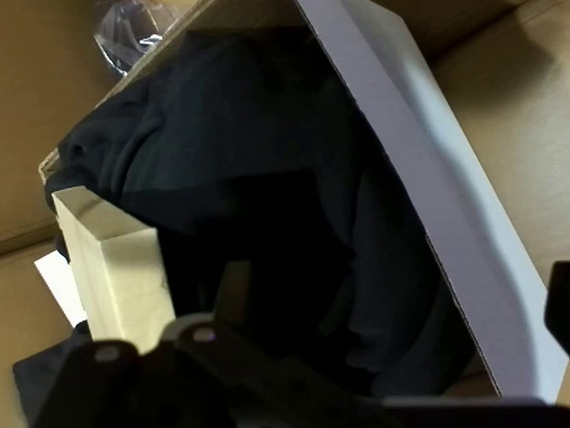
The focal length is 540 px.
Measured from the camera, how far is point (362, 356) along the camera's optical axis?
0.355 meters

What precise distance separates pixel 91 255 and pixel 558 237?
479 mm

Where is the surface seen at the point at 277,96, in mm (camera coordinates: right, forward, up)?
(-4, 345, 73)

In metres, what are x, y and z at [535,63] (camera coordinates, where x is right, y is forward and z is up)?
(0.259, 0.561, 0.155)

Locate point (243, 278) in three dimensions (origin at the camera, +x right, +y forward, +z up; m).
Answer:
(-0.011, 0.144, -0.017)

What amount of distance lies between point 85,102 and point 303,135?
1.298 feet

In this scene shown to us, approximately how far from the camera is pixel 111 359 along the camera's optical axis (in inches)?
4.13

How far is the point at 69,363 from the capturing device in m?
0.105

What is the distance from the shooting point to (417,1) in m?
0.588

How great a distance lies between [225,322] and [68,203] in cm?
27.9

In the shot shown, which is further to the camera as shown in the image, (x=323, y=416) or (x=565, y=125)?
(x=565, y=125)

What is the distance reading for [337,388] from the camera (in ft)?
0.299

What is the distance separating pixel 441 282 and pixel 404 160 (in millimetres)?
84

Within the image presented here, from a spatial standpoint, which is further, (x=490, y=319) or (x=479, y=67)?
(x=479, y=67)

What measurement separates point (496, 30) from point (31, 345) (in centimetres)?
56.2

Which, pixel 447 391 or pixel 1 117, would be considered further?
pixel 1 117

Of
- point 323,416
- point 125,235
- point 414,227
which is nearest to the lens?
point 323,416

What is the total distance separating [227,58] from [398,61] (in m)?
0.199

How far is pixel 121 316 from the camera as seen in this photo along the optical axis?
0.252 m

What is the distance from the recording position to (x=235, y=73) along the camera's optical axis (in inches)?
13.85

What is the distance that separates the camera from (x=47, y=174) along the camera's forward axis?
1.775 feet

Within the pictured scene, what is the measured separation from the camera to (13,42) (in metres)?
0.606

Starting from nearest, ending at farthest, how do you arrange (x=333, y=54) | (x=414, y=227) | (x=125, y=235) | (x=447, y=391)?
1. (x=125, y=235)
2. (x=414, y=227)
3. (x=333, y=54)
4. (x=447, y=391)
